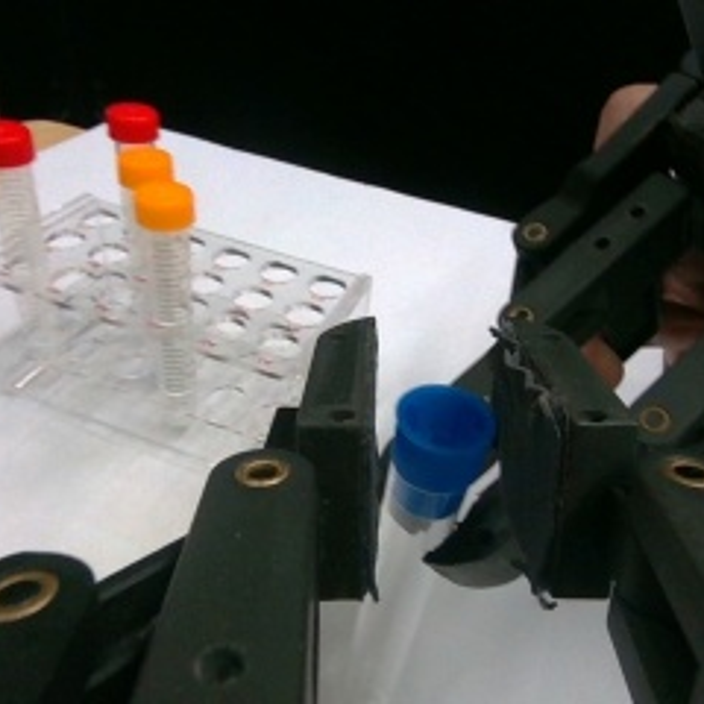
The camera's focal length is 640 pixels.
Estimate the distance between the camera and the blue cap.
Roughly 11 cm from the viewpoint.
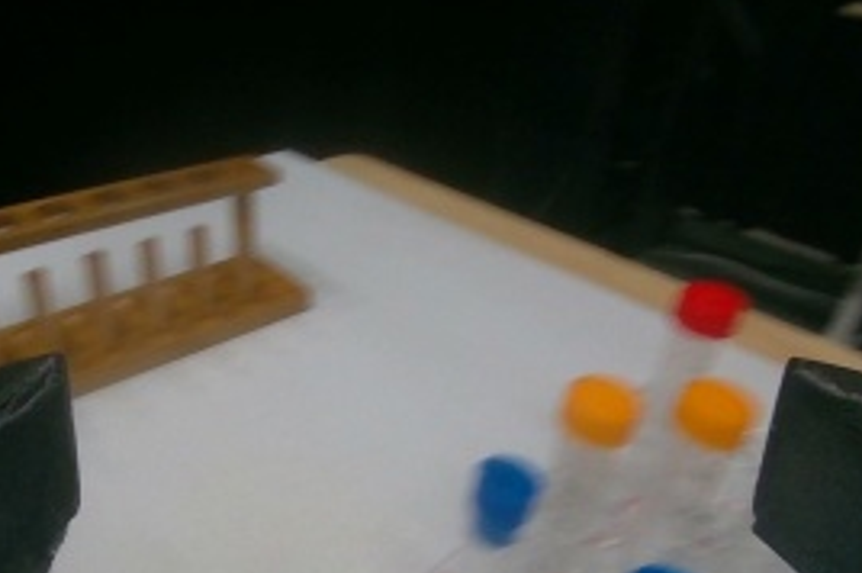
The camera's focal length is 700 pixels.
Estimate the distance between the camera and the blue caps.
Roughly 17 cm from the viewpoint.
